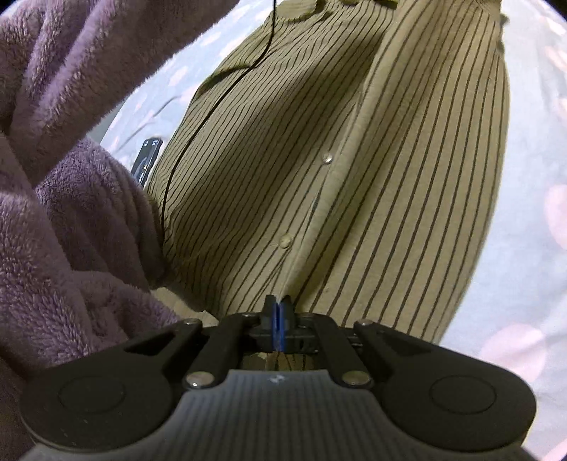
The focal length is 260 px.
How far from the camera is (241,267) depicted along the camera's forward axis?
293 millimetres

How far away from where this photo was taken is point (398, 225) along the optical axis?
0.711ft

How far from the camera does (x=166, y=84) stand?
1.975ft

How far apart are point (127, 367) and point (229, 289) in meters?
0.24

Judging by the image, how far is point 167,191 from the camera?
398 millimetres

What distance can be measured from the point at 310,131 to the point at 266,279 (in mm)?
177

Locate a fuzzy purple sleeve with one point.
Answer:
[53,177]

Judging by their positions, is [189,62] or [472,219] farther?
[189,62]

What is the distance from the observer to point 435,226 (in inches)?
7.92

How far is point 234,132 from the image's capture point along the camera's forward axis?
0.36m

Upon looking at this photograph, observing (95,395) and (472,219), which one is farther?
(472,219)

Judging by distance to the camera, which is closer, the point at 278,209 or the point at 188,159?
the point at 278,209

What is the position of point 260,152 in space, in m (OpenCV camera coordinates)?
(-0.024, -0.110, 0.322)

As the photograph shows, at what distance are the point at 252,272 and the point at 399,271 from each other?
152 mm

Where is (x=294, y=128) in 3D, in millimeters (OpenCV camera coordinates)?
(18, -135, 303)

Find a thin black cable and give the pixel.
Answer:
[201, 125]

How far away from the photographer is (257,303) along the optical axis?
271 mm

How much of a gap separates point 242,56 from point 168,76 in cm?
32.5

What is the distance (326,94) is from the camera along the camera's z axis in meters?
0.29
